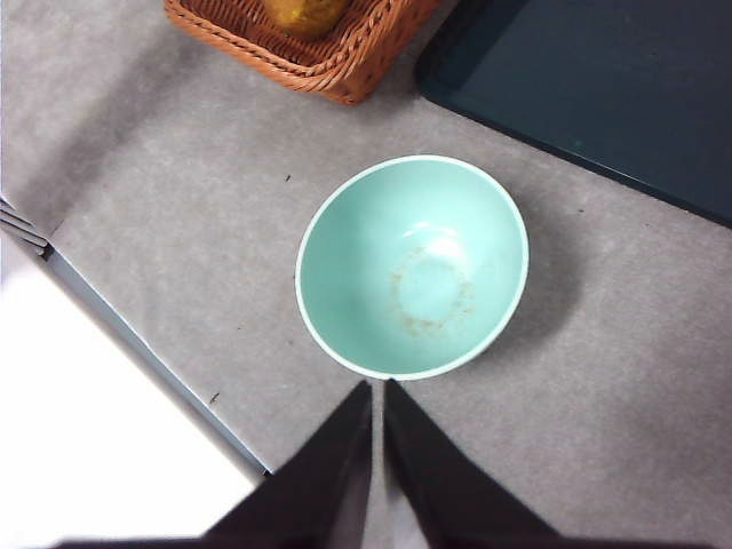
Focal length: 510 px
> Where along the depth axis is the surface at (26, 36), counting from the camera?
54.3 cm.
> Where along the depth axis is the surface at (308, 46), counting from the camera?
39.2 cm.
> Where along the depth axis is the surface at (411, 475), counting from the camera?
8.1 cm.
> Where along the depth axis is the surface at (276, 187), counting from the camera?
37.0 cm.
> Where along the depth axis is the surface at (125, 288), counting from the camera?
38.2 cm.
> Where along the depth axis is the surface at (469, 355), counting from the camera?
24.2 cm.
> Camera distance of the surface at (277, 495)?
7.5 cm.
